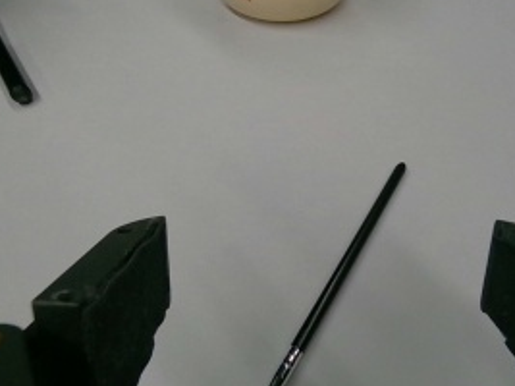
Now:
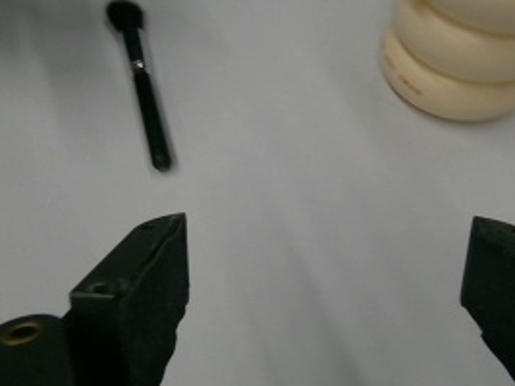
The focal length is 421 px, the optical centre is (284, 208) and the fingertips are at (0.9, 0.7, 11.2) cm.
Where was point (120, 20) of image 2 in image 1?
out of view
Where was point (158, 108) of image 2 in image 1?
[12, 57]
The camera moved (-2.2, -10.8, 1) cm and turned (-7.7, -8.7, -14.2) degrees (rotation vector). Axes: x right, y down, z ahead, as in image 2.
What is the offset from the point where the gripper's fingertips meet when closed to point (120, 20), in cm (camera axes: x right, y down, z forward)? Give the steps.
Same point in image 1: out of view, so can't triangulate
Depth by eye ≈ 29.7 cm
Right of the camera ≈ -11.7 cm
Down from the camera ≈ -13.4 cm
Offset = (right, down, depth) − fingertips = (-11.7, -13.4, 29.7) − (0.9, 0.7, 11.2) = (-12.6, -14.1, 18.5) cm
Would closing now pinch that exact spot? no
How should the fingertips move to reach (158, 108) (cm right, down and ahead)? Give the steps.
Same point in image 1: (12, 57)
Lens distortion: small
With the camera's turn undone = (12, 57) rotated by (7.7, 8.7, 14.2) degrees = (130, -51)
Shift in y = -51 − 108 = -159 px
Pixels from centre = -51 − 208 = -259 px
Depth = (focal length × move down − pixels from centre × move ahead) ÷ shift = (421 × (-10.8) − (-259) × 1) ÷ (-159) = (-4546.8 − (-259)) ÷ (-159) = -4287.8 ÷ (-159) = 27.0 cm
Right of the camera = (x − centre x) × depth ÷ focal length = (158 − 284) × 27.0 ÷ 421 = -8.1 cm
Down from the camera = (y − centre y) × depth ÷ focal length = (108 − 208) × 27.0 ÷ 421 = -6.4 cm
Offset = (right, down, depth) − fingertips = (-8.1, -6.4, 27.0) − (0.9, 0.7, 11.2) = (-9.0, -7.1, 15.8) cm
Would closing now pinch that exact spot? no
